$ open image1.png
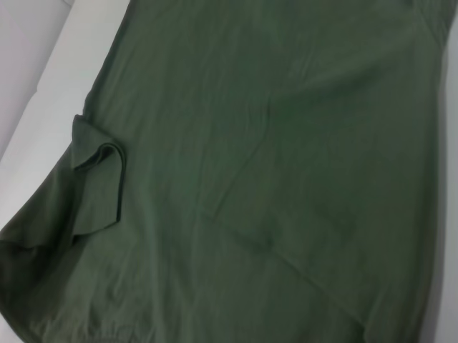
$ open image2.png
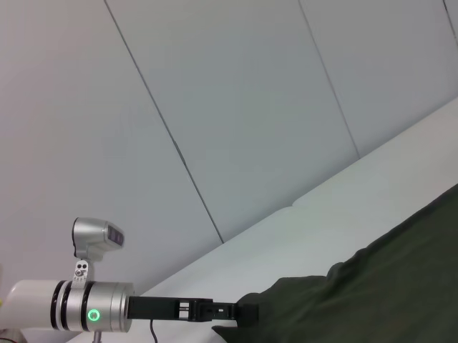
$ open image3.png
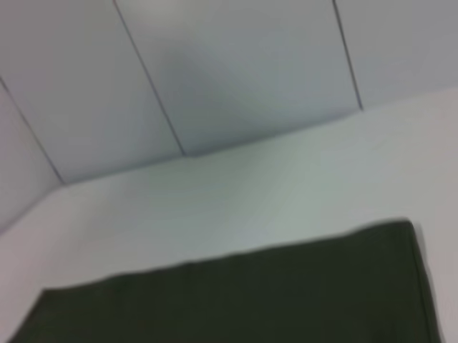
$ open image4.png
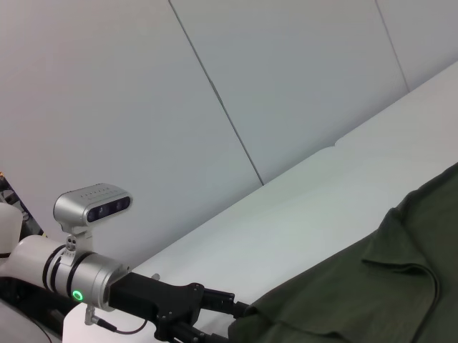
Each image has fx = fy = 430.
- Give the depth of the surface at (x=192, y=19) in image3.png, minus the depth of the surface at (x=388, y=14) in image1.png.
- 20.6 inches.
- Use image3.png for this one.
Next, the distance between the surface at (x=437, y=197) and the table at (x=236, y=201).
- About 11.5 inches.
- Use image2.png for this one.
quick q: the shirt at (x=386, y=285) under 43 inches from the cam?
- Yes.
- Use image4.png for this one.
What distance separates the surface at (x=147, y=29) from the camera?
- About 29.9 inches.
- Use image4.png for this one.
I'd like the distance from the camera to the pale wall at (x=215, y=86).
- About 32.3 inches.
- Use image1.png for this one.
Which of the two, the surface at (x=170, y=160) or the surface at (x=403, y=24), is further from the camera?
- The surface at (x=170, y=160).
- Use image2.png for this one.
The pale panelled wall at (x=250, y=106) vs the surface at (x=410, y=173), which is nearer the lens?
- The surface at (x=410, y=173).
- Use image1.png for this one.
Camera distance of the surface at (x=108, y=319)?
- About 14.6 inches.
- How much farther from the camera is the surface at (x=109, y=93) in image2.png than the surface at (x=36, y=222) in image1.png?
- 11.2 inches.
